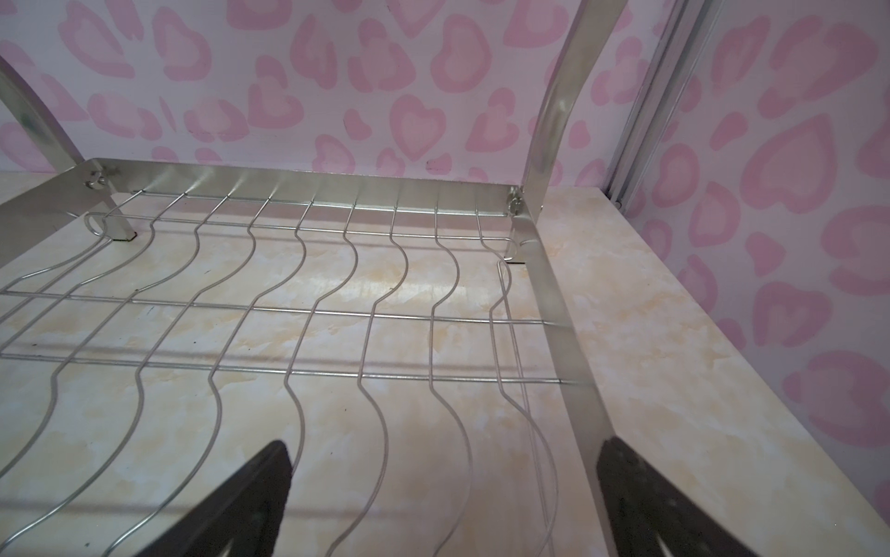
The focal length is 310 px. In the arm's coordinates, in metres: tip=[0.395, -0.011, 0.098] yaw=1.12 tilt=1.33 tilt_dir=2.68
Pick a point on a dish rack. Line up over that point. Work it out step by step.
Dish rack: pixel (344, 316)
Spot straight below the gripper: (435, 539)
Offset right in the picture: about -0.076 m
Offset up in the picture: about 0.132 m
Picture right, in the arm's axes = (cos(yaw), sin(yaw)) = (cos(1.12), sin(1.12)) = (0.436, 0.900)
Picture up, in the arm's axes = (-sin(yaw), cos(yaw)) = (-0.900, 0.436)
Move = offset right * picture right + offset up * picture up = -0.076 * (0.436, 0.900) + 0.132 * (-0.900, 0.436) = (-0.152, -0.011) m
Goal = tip + move = (0.395, -0.011) + (-0.152, -0.011) = (0.243, -0.022) m
Length of the move = sqrt((-0.152)^2 + (-0.011)^2) = 0.152 m
Lined up already (within 0.02 m)? 0.152 >= 0.02, so no
